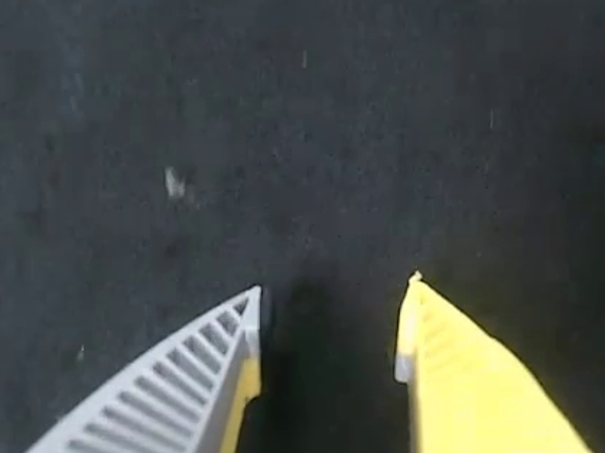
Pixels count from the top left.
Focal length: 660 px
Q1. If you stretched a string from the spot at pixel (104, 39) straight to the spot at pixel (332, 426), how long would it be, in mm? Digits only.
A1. 94

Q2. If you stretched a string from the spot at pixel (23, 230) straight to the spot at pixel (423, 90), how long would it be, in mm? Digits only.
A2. 89

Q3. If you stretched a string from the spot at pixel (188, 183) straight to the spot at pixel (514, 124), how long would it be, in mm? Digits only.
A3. 73

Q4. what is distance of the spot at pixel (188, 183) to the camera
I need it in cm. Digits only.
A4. 13.8

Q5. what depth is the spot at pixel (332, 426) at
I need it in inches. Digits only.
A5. 5.3

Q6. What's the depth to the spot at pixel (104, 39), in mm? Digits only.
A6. 138

